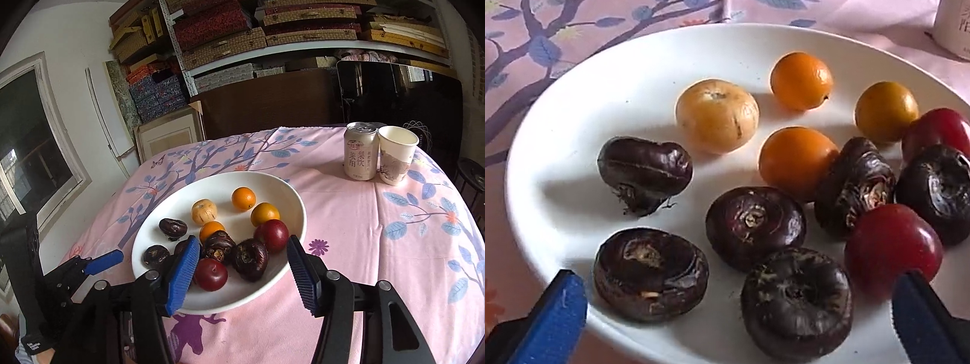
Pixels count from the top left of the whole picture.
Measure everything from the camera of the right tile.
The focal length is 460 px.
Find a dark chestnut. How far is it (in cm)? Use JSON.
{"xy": [795, 313], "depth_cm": 14.9}
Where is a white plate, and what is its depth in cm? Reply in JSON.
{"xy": [566, 205], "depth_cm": 20.4}
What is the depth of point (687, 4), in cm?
40.4
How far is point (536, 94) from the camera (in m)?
0.289
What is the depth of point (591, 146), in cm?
24.0
